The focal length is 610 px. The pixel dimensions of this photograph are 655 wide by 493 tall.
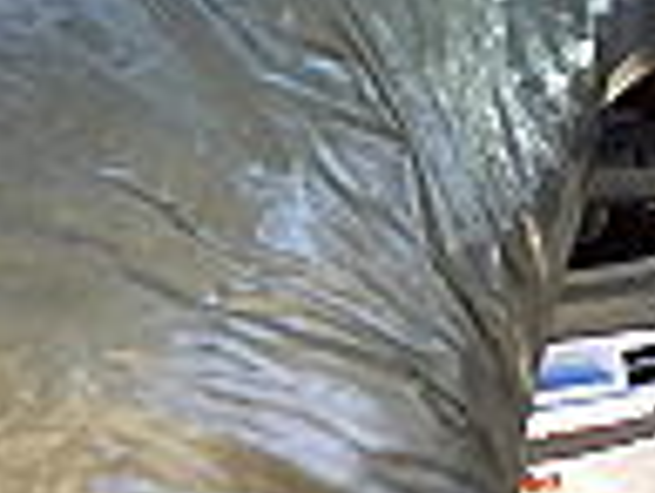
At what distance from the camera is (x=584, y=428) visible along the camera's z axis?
446 millimetres

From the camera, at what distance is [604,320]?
468 mm

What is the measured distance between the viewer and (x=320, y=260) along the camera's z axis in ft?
0.40

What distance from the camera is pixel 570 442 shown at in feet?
1.48

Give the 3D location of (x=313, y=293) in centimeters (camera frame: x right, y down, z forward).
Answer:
(-0.3, 0.9, 12.0)

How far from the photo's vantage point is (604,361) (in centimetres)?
46.9

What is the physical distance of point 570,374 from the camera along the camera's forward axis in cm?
45.7

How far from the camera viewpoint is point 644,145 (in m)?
0.27

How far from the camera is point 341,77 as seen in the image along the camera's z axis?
135 millimetres

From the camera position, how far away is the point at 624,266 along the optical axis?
1.482 ft
